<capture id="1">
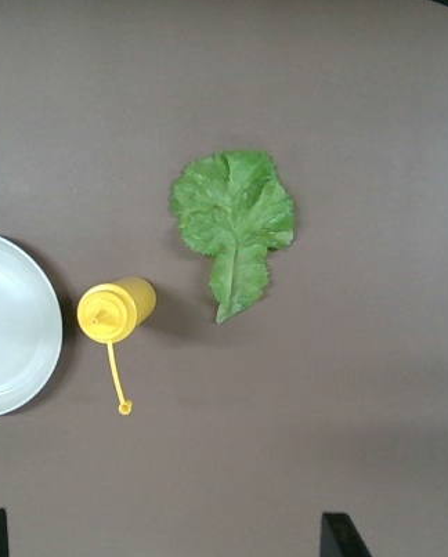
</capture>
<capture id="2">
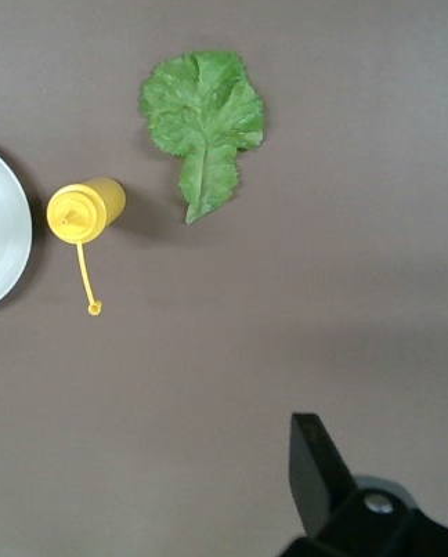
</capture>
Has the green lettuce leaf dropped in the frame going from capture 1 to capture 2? no
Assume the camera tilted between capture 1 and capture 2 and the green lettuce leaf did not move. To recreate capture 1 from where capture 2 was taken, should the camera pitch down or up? up
